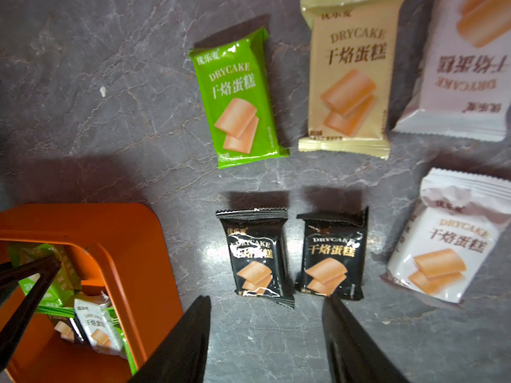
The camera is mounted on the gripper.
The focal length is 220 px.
Q1. Scanning the image from right to left, is the green packet at (230, 65) passed before the white packet at (469, 205)?
A1. No

Q2. Shifting the black packet at (253, 226) which way, left or right in the camera view, would widen the horizontal gap between it and the white packet at (469, 205)?
A2. Left

Q3. If you spun the picture half a turn, which of the green packet at (230, 65) or the black packet at (253, 226) would sit higher in the frame?
A3. The black packet

